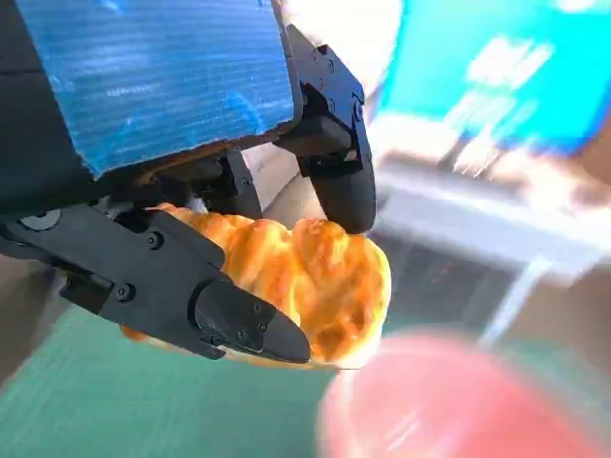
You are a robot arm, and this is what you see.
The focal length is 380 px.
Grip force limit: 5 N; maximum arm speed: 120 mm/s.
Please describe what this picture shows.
A black robotic gripper with a blue panel holds a golden-brown, bread-like item above a green surface, with a blurred pink object and a blurred background beyond it.
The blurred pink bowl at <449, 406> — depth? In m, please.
0.31 m
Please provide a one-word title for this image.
Grasp
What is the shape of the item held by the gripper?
It is elongated, with a bumpy surface and a rounded end.
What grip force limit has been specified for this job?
5 N
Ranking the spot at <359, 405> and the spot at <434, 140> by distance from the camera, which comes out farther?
the spot at <434, 140>
